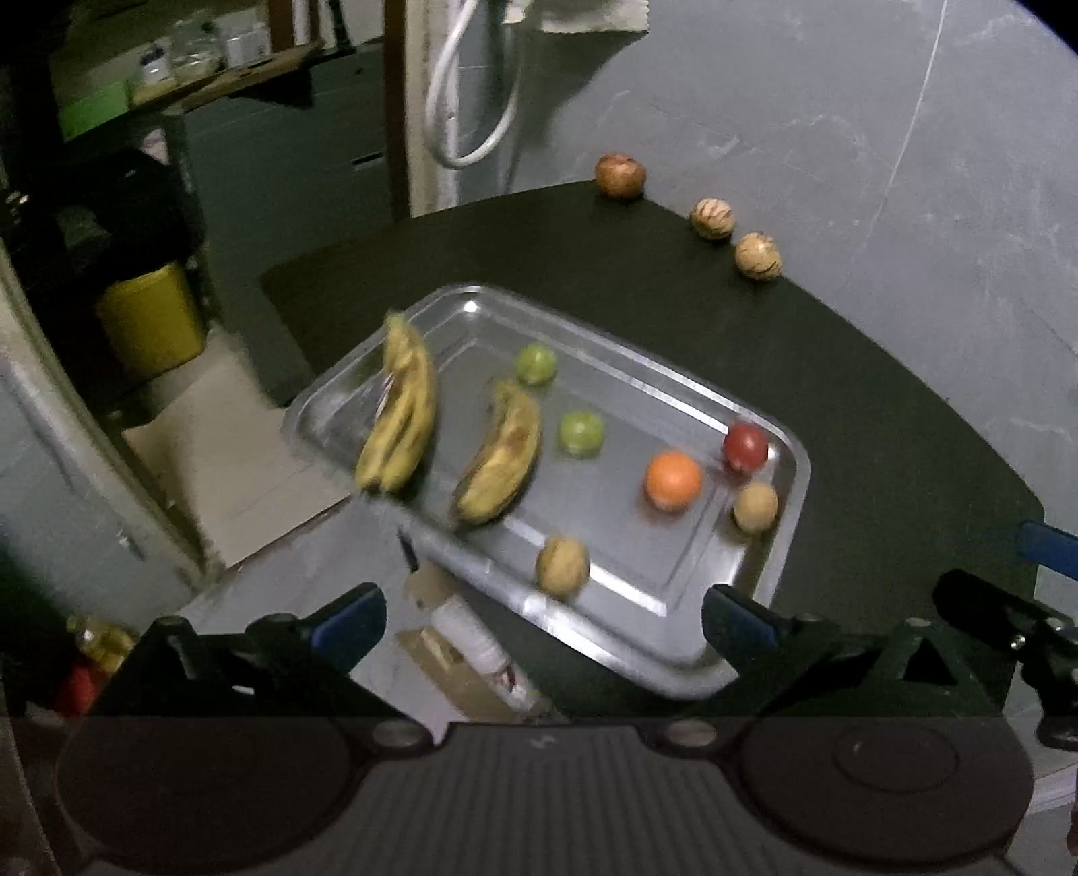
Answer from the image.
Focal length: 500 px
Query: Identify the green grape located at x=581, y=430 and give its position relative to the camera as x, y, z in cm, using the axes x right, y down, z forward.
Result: [2.1, -2.2, 29.4]
